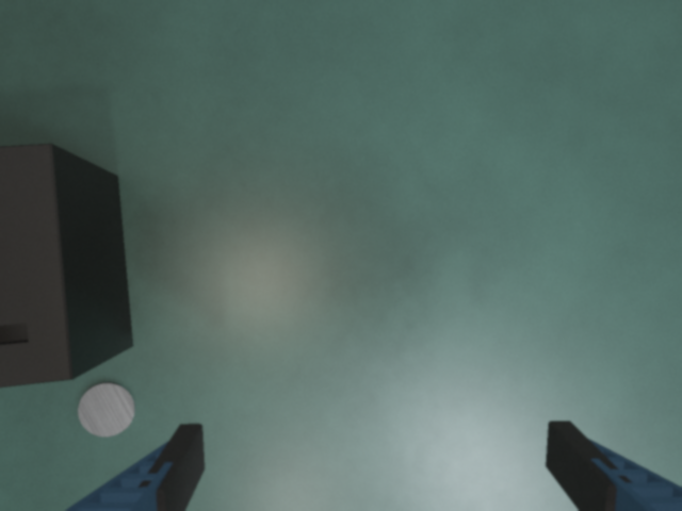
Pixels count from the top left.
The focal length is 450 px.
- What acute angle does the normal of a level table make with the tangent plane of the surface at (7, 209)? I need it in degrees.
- around 90 degrees
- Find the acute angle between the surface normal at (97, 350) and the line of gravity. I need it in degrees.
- around 90 degrees
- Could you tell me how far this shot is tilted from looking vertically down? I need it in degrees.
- around 6 degrees
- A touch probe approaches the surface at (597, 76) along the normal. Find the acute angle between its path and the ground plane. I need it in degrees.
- around 90 degrees
